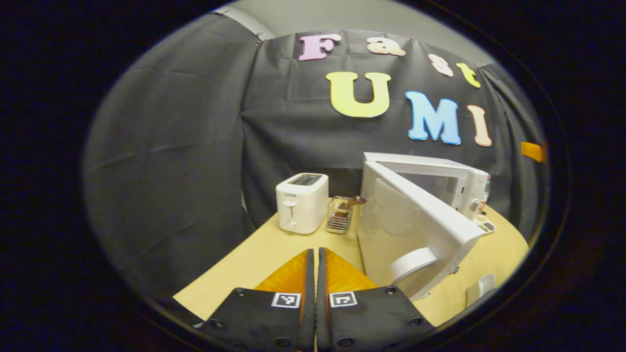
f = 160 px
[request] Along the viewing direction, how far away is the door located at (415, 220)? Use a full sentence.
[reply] The z-distance from the camera to the door located at (415, 220) is 13.2 cm.
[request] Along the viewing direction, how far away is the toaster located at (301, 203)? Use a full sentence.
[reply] The z-distance from the camera to the toaster located at (301, 203) is 44.2 cm.
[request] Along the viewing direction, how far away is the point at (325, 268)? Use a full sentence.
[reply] The z-distance from the camera to the point at (325, 268) is 10.0 cm.
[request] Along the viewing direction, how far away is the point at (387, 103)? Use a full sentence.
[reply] The z-distance from the camera to the point at (387, 103) is 64.0 cm.
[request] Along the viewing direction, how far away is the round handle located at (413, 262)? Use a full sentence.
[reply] The z-distance from the camera to the round handle located at (413, 262) is 9.1 cm.
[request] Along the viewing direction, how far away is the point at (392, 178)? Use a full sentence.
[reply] The z-distance from the camera to the point at (392, 178) is 22.6 cm.
